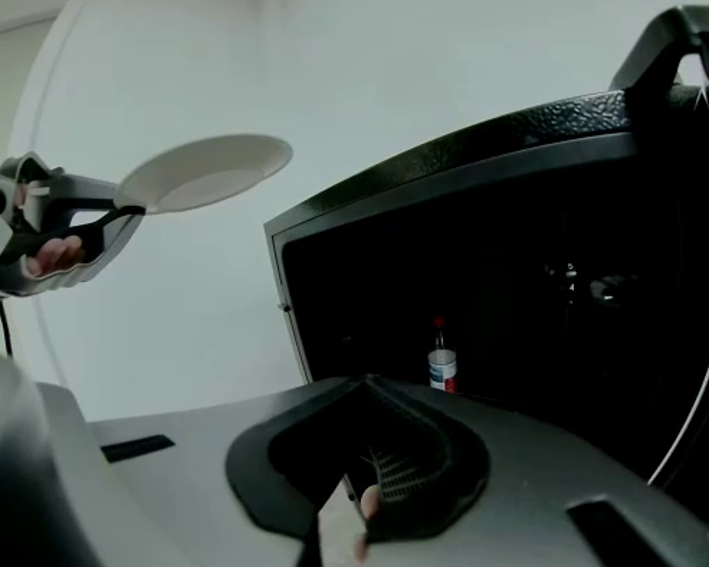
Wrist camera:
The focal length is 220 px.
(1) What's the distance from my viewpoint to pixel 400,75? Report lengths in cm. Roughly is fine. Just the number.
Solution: 36
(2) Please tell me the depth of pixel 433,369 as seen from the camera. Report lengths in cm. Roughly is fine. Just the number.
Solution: 41
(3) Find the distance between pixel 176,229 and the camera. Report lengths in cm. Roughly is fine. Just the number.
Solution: 55
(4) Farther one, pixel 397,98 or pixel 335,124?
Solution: pixel 335,124
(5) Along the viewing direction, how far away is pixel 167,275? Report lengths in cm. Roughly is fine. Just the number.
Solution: 54
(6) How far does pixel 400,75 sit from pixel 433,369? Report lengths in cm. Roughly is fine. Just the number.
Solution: 64
